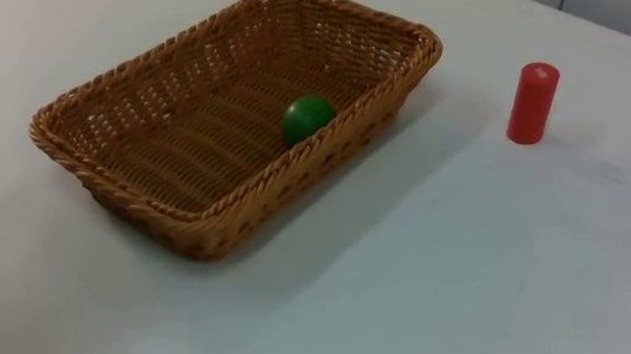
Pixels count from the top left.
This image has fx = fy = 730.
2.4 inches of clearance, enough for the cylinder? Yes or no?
yes

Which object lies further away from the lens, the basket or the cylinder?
the cylinder

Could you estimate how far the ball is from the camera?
22.0 inches

